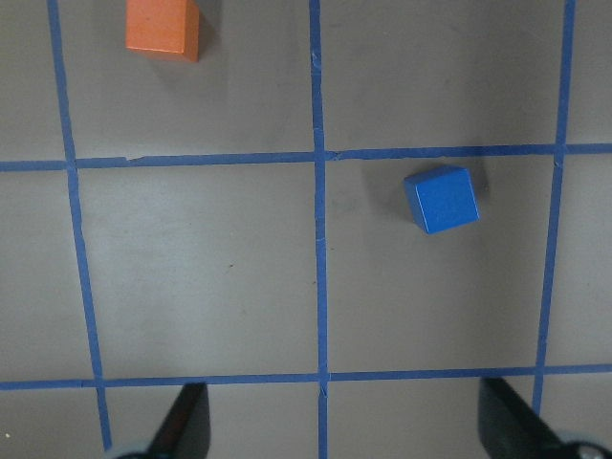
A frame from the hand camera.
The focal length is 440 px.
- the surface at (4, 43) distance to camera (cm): 41.2
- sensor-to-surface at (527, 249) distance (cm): 45.6
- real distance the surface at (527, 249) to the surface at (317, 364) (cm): 25.0
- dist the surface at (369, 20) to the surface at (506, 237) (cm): 25.2
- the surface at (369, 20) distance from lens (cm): 41.1
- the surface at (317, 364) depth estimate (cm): 48.2
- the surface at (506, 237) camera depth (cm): 45.4
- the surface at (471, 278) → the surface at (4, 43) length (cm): 51.0
